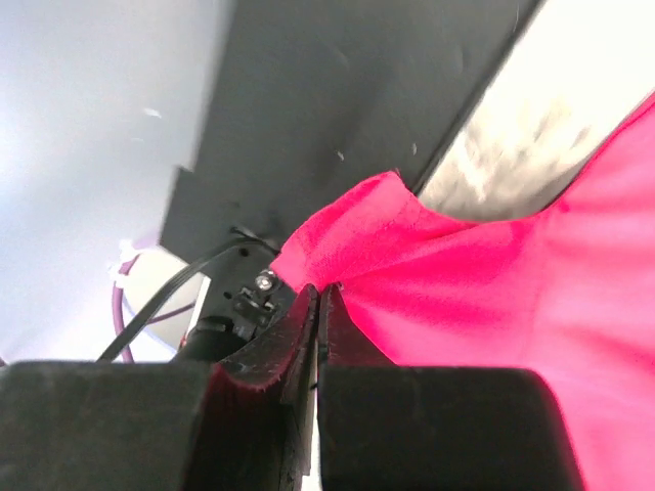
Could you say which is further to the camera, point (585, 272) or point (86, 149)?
point (86, 149)

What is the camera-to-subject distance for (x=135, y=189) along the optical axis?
25.4cm

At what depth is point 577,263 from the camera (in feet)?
0.596

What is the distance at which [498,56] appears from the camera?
0.160m

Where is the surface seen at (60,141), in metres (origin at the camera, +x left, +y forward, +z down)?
(0.176, 0.256, -0.065)

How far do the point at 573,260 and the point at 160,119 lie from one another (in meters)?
0.223

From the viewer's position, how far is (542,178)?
0.580 ft

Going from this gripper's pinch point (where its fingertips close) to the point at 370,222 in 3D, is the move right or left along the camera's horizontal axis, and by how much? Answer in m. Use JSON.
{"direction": "right", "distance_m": 0.021}

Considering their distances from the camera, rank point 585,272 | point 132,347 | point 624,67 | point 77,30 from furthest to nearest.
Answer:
point 132,347 → point 77,30 → point 585,272 → point 624,67

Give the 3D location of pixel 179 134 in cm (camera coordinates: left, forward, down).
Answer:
(8.7, 22.3, -6.1)

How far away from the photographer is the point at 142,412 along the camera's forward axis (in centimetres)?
3.2

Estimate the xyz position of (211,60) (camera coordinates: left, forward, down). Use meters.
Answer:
(0.061, 0.196, -0.090)

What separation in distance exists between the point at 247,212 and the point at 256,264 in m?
0.031

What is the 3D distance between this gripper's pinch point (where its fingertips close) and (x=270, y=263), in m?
0.093

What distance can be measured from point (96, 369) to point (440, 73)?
171 mm

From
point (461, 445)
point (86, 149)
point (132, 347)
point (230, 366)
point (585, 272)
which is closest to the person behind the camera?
point (461, 445)

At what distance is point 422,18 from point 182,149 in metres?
0.143

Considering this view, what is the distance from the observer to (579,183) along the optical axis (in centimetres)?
17.1

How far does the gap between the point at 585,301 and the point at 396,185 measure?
4.07 inches

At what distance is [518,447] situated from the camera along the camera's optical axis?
3.0 cm

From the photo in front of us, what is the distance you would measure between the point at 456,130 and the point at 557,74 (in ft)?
0.141

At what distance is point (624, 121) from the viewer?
157 mm

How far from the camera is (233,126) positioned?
0.210 meters

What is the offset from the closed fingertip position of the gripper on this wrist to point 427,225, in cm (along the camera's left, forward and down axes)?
(-4.7, 3.3, -2.7)

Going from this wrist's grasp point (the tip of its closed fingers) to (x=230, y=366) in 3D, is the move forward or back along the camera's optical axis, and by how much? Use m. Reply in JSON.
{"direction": "back", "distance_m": 0.074}

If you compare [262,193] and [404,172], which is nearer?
[404,172]
